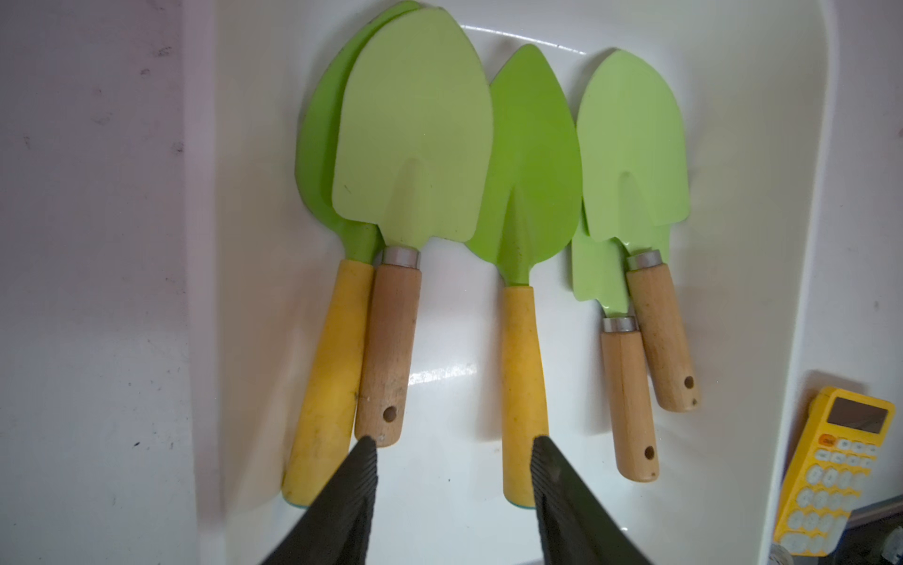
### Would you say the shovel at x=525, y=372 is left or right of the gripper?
right

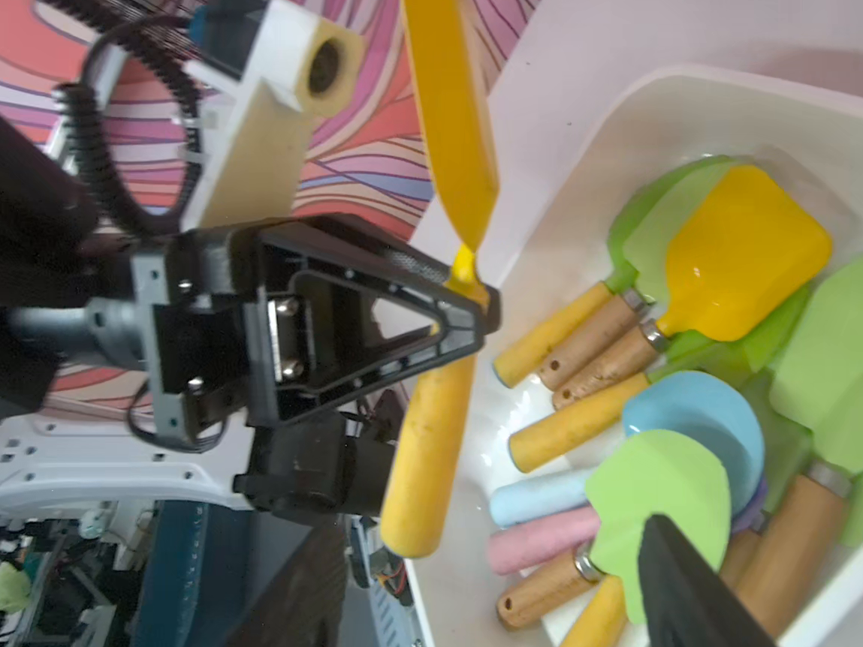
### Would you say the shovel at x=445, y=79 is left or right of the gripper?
left

